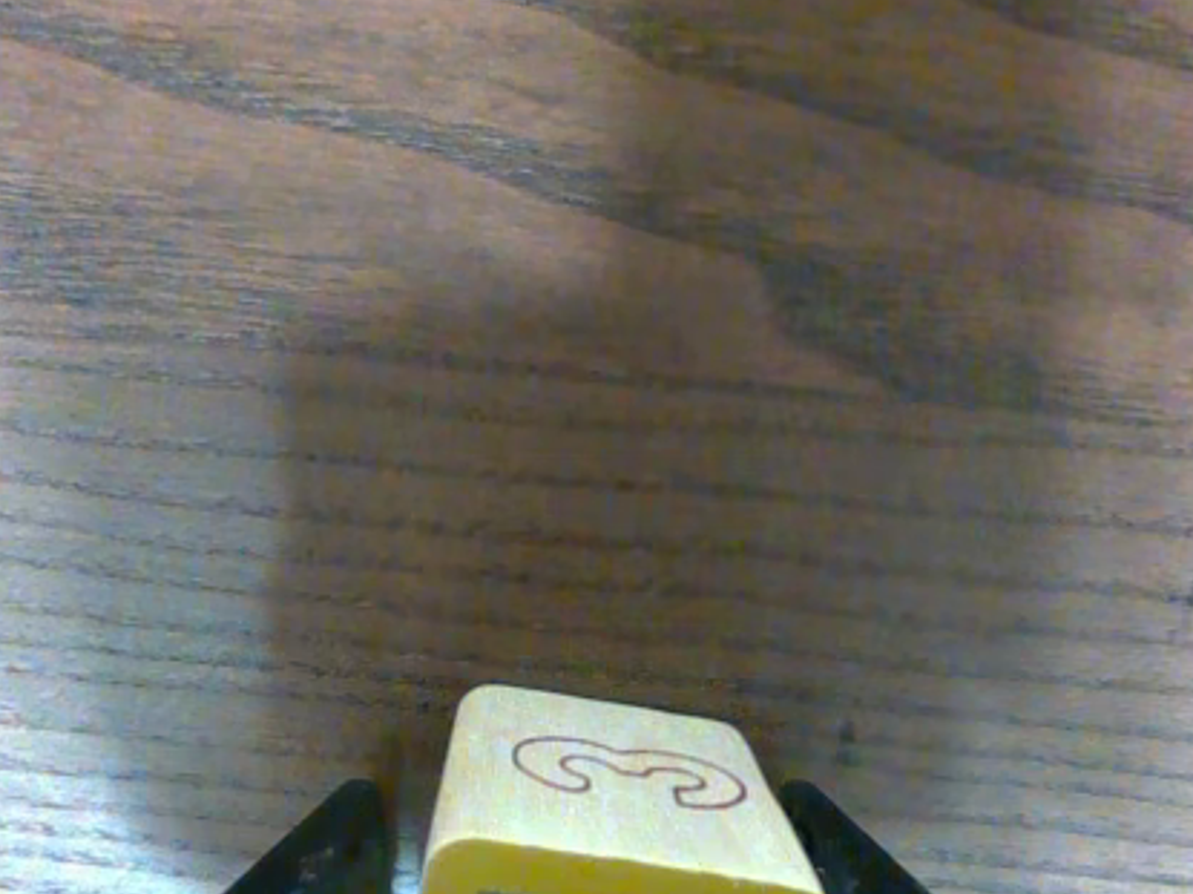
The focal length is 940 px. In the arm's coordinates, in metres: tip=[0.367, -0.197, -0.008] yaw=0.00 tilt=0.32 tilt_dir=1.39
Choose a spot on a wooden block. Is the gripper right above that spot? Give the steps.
Wooden block: at (622, 892)
Where the gripper would land: (558, 837)
Gap right in the picture: about 0.003 m
Gap up in the picture: about 0.009 m, ignoring height (the point only appears below the landing spot because of the viewpoint)
Picture right, in the arm's axes = (cos(yaw), sin(yaw)) = (cos(0.00), sin(0.00)) = (1.000, 0.000)
Picture up, in the arm's axes = (-sin(yaw), cos(yaw)) = (0.000, 1.000)
Move = gap right * picture right + gap up * picture up = 0.003 * (1.000, 0.000) + 0.009 * (0.000, 1.000) = (0.003, 0.009) m
Goal = tip + move = (0.367, -0.197) + (0.003, 0.009) = (0.370, -0.188) m
Length of the move = sqrt(0.003^2 + 0.009^2) = 0.009 m
Lined up (within 0.02 m)? 0.009 < 0.02, so yes
